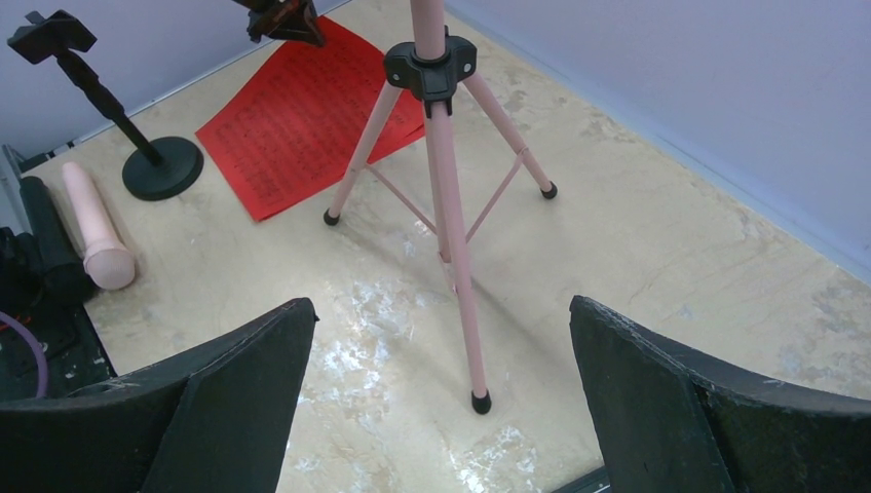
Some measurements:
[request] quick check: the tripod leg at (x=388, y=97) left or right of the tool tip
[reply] Pretty sure it's left.
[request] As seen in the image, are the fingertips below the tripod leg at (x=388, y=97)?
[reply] Yes.
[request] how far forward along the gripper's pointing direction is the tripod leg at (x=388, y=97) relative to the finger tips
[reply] Roughly 23 centimetres.
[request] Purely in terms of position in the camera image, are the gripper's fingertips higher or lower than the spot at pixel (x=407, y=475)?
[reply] In the camera image, the gripper's fingertips appear higher than the spot at pixel (x=407, y=475).
